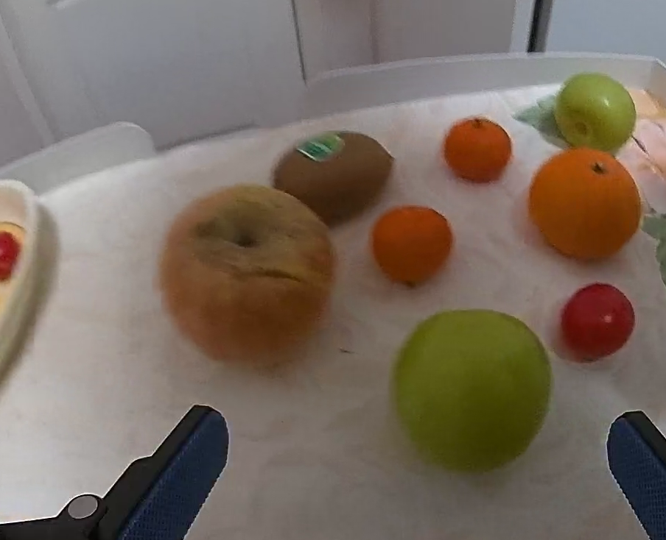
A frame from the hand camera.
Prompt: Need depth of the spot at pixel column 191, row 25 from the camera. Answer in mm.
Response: About 982 mm

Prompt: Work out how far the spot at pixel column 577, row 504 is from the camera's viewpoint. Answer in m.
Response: About 0.14 m

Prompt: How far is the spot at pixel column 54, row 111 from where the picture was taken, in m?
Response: About 1.08 m

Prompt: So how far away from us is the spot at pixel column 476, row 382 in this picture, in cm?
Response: About 13 cm

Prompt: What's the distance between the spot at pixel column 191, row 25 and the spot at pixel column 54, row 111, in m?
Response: About 0.49 m

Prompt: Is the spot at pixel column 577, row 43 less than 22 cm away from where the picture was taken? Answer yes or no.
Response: No

